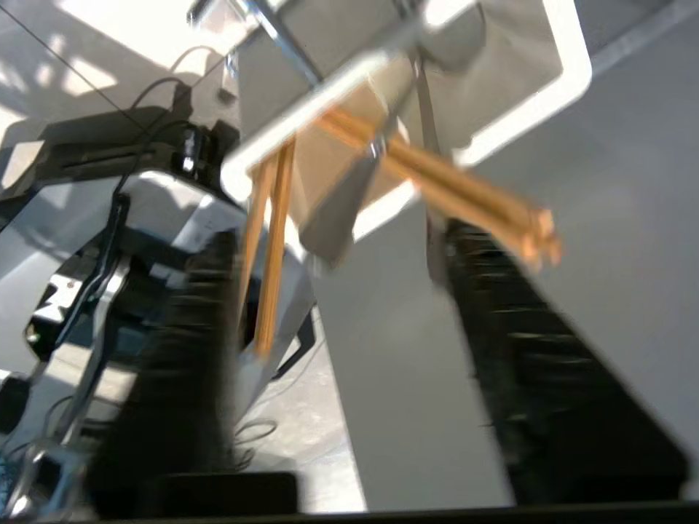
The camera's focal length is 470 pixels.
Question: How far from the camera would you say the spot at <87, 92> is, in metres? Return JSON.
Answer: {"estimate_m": 0.710}

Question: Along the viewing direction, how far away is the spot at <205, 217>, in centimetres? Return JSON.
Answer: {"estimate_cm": 62.2}

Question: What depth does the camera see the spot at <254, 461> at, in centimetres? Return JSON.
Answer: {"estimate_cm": 151.5}

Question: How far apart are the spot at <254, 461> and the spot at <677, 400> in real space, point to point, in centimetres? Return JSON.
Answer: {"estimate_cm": 152.1}

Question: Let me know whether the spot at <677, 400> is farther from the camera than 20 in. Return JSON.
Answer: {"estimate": false}

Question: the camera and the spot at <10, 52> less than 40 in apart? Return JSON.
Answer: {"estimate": true}

